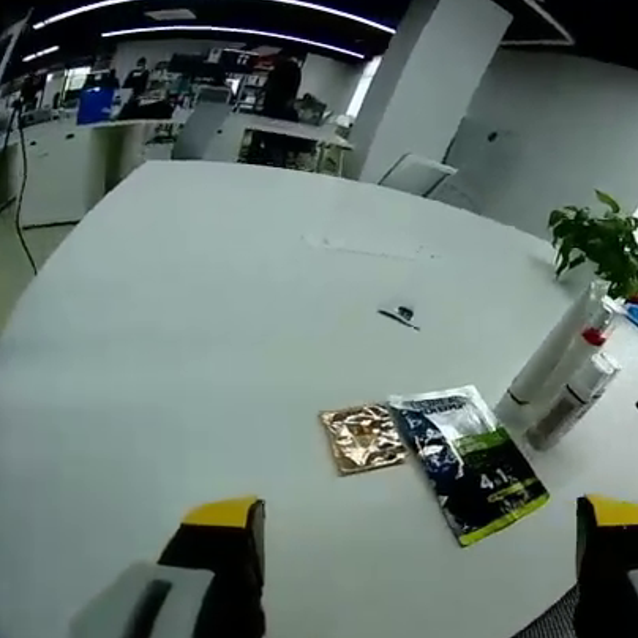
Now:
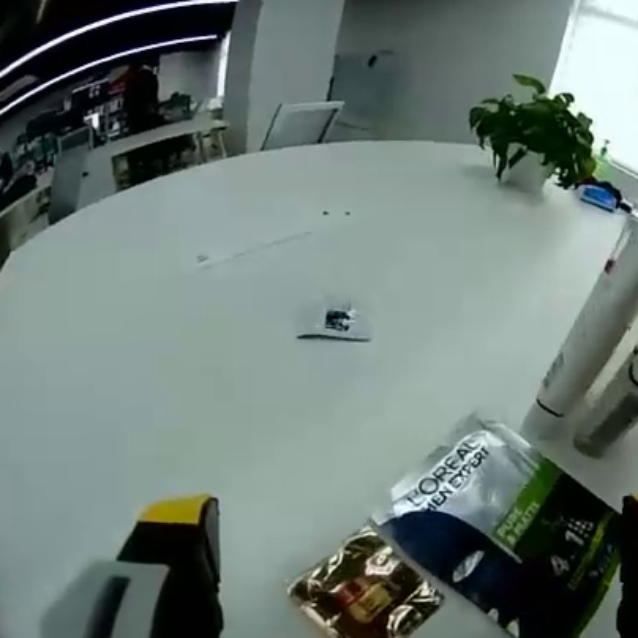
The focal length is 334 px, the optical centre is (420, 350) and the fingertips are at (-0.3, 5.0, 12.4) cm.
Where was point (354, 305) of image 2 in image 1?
[416, 309]
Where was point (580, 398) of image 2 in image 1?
[535, 393]
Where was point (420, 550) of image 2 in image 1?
[404, 428]
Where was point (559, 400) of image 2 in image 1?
[521, 390]
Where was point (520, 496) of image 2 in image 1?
[475, 435]
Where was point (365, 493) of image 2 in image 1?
[382, 391]
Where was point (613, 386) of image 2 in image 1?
[556, 390]
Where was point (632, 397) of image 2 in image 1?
[566, 400]
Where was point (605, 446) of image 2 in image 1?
[546, 437]
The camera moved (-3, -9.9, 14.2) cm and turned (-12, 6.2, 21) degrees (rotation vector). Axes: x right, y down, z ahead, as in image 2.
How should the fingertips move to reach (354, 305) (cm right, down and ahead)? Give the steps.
In image 1: (416, 309)
Lens distortion: small
Corrected for the turn = (416, 309) rotated by (12, -6.2, -21) degrees = (351, 247)
Disparity in y = 247 - 305 = -58 px
Pixels from centre = 247 - 350 = -103 px
Depth = (focal length * move down - pixels from centre * move ahead) / disparity = (334 * (-9.9) - (-103) * 14.2) / (-58) = (-3306.6 - (-1462.6)) / (-58) = -1844 / (-58) = 31.8 cm
Right of the camera = (x - centre x) * depth / focal length = (354 - 420) * 31.8 / 334 = -6.3 cm
Down from the camera = (y - centre y) * depth / focal length = (305 - 350) * 31.8 / 334 = -4.3 cm
Offset = (right, down, depth) - fingertips = (-6.3, -4.3, 31.8) - (-0.3, 5.0, 12.4) = (-6.0, -9.3, 19.4) cm
Between the fingers? no
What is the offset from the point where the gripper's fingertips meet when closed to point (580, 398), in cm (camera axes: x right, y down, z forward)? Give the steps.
In image 1: (535, 393)
Lens distortion: large, but it has little effect on this depth
Corrected for the turn = (535, 393) rotated by (12, -6.2, -21) degrees = (492, 287)
Disparity in y = 287 - 398 = -111 px
Pixels from centre = 287 - 350 = -63 px
Depth = (focal length * move down - pixels from centre * move ahead) / disparity = (334 * (-9.9) - (-63) * 14.2) / (-111) = (-3306.6 - (-894.6)) / (-111) = -2412 / (-111) = 21.7 cm
Right of the camera: about 11.4 cm
Down from the camera: about 3.5 cm
Offset = (right, down, depth) - fingertips = (11.4, 3.5, 21.7) - (-0.3, 5.0, 12.4) = (11.7, -1.5, 9.3) cm
Between the fingers? no
